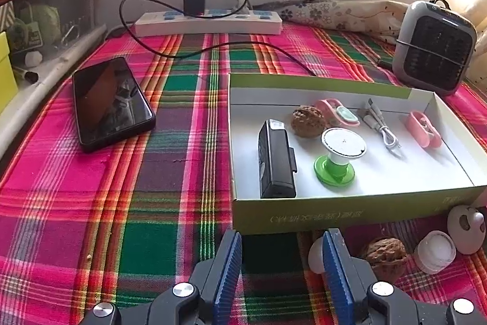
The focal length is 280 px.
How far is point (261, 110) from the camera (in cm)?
26.0
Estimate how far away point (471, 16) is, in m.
0.455
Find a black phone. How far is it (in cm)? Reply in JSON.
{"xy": [113, 110], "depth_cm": 22.0}
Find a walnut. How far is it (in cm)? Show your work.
Pixel: (307, 118)
Edge pixels: (290, 121), (325, 121)
Apparent size = 325 - 290 = 35 px
Actual size: about 2.9 cm
Distance from the camera = focal length * actual size / apparent size = 280 * 2.9 / 35 = 23.2 cm
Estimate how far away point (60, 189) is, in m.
0.163
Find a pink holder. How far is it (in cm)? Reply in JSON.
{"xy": [418, 124], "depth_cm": 26.0}
